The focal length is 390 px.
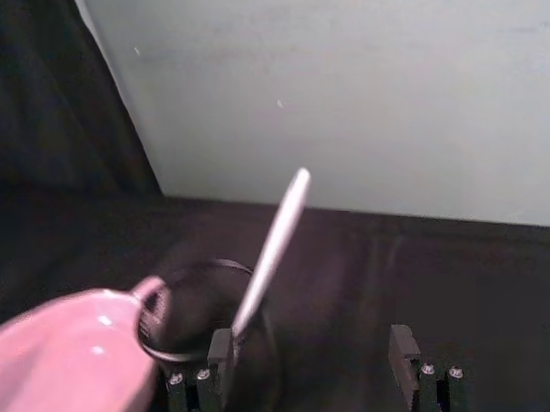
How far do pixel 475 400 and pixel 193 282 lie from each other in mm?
232

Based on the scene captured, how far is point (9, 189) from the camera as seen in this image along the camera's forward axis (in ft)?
2.642

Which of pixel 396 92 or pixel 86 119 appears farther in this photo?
pixel 86 119

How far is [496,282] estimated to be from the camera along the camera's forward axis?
1.185 ft

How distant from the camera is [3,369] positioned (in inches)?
13.48

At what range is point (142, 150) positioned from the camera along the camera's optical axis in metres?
1.009

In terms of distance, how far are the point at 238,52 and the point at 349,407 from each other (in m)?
0.671

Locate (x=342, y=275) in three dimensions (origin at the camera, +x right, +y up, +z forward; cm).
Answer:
(7.2, -7.4, 41.7)

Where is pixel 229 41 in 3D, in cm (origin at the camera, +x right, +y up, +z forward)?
(-9.0, 32.7, 76.5)

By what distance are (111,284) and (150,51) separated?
57.8 cm

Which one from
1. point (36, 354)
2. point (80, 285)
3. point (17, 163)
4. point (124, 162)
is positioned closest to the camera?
point (36, 354)

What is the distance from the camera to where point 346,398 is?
313 millimetres

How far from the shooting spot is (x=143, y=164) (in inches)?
40.11

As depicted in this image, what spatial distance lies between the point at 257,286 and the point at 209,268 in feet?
0.254

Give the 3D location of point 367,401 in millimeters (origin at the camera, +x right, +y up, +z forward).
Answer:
(72, -154, 307)

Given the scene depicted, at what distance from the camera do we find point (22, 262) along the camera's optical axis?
555 millimetres

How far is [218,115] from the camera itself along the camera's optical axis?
879mm

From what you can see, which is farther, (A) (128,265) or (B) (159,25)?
(B) (159,25)

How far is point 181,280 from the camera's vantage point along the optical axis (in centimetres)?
32.3

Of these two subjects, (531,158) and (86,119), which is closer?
(531,158)

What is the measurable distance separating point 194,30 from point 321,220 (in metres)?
0.524

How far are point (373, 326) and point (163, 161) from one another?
2.672 ft

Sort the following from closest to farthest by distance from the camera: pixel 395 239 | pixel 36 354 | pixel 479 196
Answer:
pixel 36 354 < pixel 395 239 < pixel 479 196
